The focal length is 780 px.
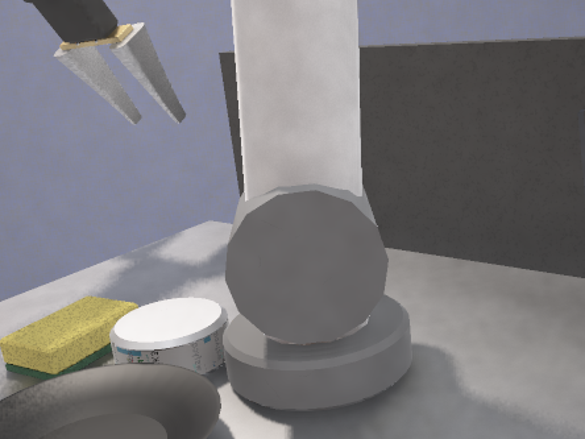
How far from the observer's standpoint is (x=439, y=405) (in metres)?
0.47

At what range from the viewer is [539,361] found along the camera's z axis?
0.51 metres

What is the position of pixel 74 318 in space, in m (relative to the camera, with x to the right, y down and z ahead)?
(-0.169, 0.077, 0.616)

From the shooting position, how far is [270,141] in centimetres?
46.6

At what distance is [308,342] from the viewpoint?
480 mm

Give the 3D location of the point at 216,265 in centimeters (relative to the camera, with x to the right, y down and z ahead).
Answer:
(-7.5, 4.6, 77.7)

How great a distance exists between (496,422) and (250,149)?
0.22 metres

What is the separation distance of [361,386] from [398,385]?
0.109 feet

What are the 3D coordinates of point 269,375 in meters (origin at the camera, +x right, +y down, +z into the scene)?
(-0.014, 0.097, 0.483)

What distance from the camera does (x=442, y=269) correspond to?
69.2 cm

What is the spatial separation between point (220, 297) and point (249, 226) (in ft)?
0.81

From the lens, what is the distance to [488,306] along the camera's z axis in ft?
1.98

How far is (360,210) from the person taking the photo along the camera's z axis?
45.7cm

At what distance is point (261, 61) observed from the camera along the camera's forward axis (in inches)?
17.89

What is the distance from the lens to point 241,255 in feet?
1.52
